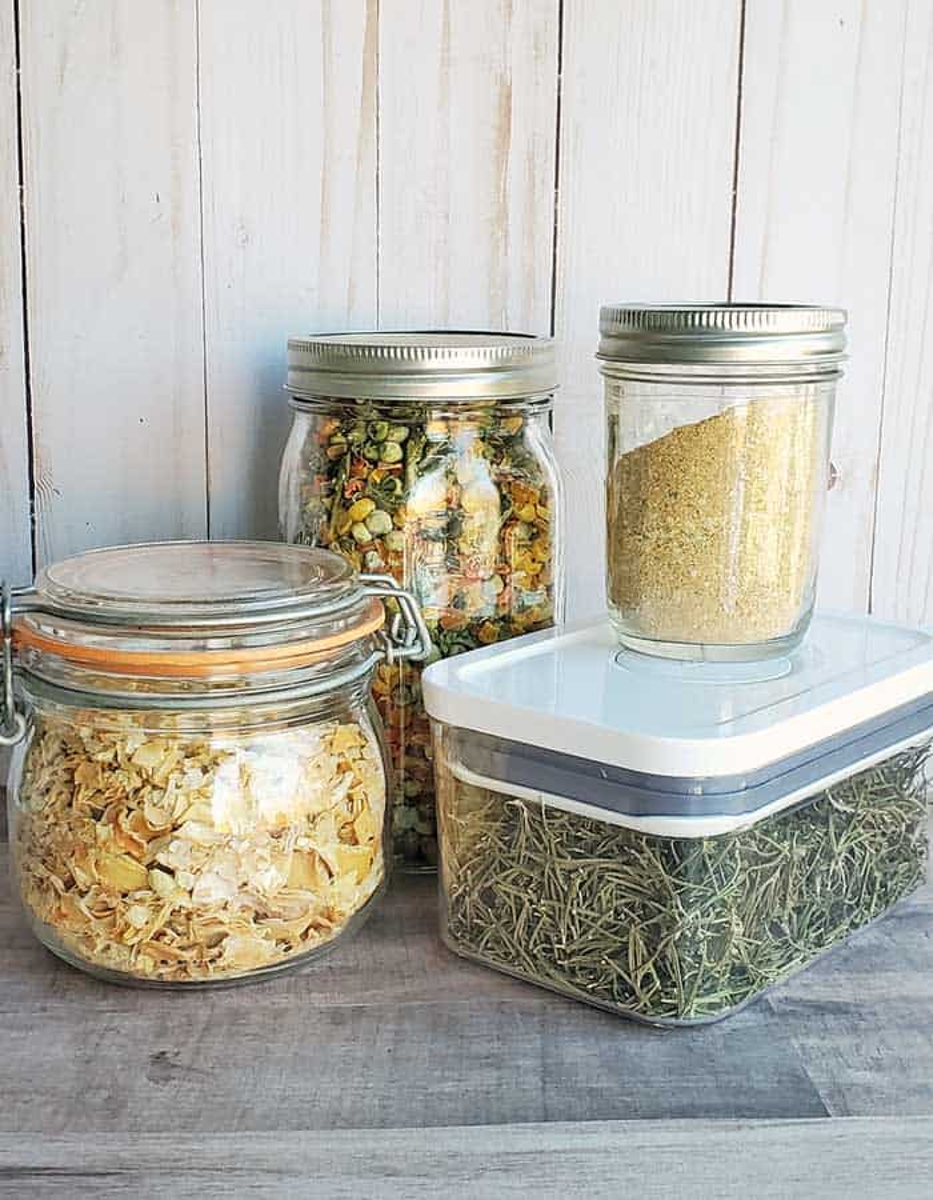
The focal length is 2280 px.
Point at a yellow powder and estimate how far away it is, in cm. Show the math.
Location: (719, 524)
Edge pixels: (647, 636), (799, 402)
Apparent size = √((799 − 647)² + (636 − 402)²) = 279 px
True size ≈ 8.5 cm
Distance from the camera = focal length × true size ÷ apparent size = 2280 × 8.5 ÷ 279 = 69.5 cm
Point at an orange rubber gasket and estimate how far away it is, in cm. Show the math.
Location: (200, 658)
Edge pixels: (13, 644), (381, 626)
Apparent size = √((381 − 13)² + (644 − 626)²) = 368 px
True size ≈ 10.3 cm
Distance from the camera = focal length × true size ÷ apparent size = 2280 × 10.3 ÷ 368 = 63.8 cm
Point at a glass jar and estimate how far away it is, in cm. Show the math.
Location: (428, 502)
Edge pixels: (416, 334), (436, 862)
Apparent size = √((436 − 416)² + (862 − 334)²) = 528 px
True size ≈ 16.7 cm
Distance from the camera = focal length × true size ÷ apparent size = 2280 × 16.7 ÷ 528 = 72.1 cm
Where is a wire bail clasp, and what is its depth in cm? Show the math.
Location: (401, 620)
Edge pixels: (379, 575), (420, 662)
Apparent size = √((420 − 379)² + (662 − 575)²) = 96 px
True size ≈ 3.0 cm
Distance from the camera = focal length × true size ÷ apparent size = 2280 × 3.0 ÷ 96 = 71.2 cm
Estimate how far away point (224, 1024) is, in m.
0.646
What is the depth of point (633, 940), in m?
0.641
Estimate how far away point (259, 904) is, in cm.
65.4
